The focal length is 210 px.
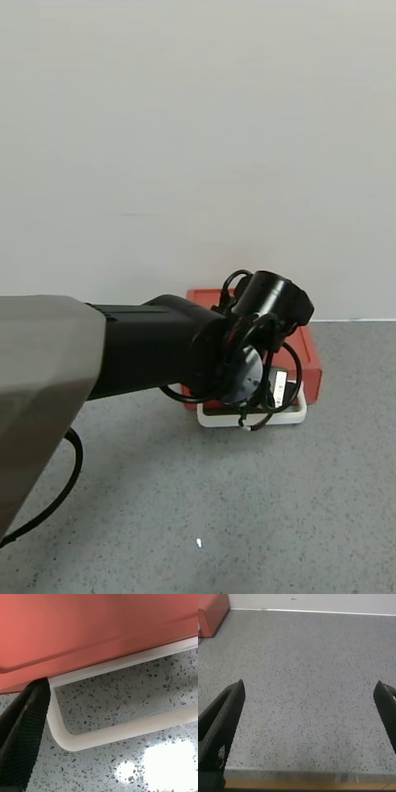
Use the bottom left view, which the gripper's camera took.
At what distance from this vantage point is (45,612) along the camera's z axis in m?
0.110

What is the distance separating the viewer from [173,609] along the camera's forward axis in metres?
0.100

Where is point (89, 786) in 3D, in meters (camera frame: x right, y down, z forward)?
(-0.008, 0.086, 0.193)

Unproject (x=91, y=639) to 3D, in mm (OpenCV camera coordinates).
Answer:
(-4, -27, 107)

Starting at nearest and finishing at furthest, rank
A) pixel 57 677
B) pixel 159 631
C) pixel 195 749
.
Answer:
pixel 159 631 → pixel 57 677 → pixel 195 749

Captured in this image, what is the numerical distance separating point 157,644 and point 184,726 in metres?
0.104

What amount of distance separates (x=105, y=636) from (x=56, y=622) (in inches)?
1.06

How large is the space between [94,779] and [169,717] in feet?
0.322

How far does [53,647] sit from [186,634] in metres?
0.068

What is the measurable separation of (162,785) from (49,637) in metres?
0.158

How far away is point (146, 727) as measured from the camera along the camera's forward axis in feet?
0.458

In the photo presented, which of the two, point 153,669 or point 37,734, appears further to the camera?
point 153,669

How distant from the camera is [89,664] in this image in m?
0.107

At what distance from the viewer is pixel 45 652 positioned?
4.36 inches

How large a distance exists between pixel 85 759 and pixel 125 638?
12.8 cm

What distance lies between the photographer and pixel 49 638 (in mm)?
110

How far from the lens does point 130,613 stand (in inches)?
4.09

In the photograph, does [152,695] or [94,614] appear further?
[152,695]

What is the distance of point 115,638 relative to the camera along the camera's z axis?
4.13 inches

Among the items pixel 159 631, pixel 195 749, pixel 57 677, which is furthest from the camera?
pixel 195 749

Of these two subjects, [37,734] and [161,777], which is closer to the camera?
[37,734]

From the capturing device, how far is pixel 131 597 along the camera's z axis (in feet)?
0.340

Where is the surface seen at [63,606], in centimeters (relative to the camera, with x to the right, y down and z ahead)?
(-1.8, -4.5, 10.9)
